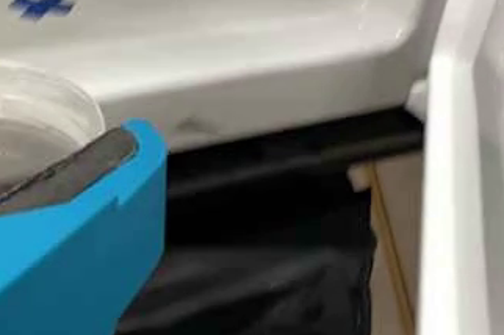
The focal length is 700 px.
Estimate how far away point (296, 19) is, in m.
0.321
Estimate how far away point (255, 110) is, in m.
0.291
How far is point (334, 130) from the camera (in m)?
0.314
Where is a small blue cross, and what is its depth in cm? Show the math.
Location: (41, 3)
Edge pixels: (10, 6), (74, 6)
Size in pixels = 74 - 10 = 64 px
Real size ≈ 2.7 cm
Depth = focal length × real size / size in pixels = 700 × 2.7 / 64 = 29.5 cm
